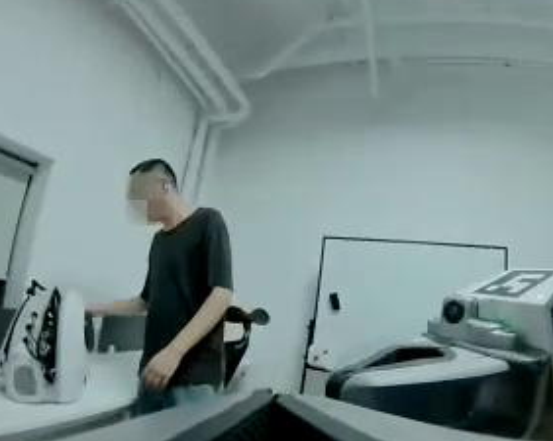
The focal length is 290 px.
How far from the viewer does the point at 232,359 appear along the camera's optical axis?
5.515ft

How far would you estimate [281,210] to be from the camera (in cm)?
252.6

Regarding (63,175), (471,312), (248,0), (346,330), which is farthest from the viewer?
(248,0)

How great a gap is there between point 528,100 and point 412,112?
3.784ft

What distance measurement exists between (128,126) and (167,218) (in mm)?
1117

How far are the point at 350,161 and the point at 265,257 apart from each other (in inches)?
42.89

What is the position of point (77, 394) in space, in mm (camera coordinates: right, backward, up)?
(-770, -890, -661)

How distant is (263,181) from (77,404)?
2.173 meters

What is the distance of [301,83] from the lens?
290.6cm

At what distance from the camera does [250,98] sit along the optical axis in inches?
119.05

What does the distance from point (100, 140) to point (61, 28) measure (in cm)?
73.3

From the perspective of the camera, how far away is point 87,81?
1.584 meters

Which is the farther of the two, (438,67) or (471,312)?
(438,67)

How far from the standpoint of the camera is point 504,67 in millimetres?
2362

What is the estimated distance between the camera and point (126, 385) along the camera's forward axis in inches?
46.93

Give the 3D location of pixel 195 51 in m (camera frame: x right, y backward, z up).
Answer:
(-0.629, -2.147, 1.340)

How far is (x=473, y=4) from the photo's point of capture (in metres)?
1.965

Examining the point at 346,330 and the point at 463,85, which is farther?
the point at 463,85

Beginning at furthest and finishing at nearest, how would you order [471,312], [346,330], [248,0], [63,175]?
[248,0], [346,330], [63,175], [471,312]

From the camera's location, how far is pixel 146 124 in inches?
82.55

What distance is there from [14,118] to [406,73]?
3.079 meters

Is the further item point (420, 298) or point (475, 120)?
point (475, 120)

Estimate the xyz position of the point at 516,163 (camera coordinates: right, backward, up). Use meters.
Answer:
(1.989, -2.079, 0.508)
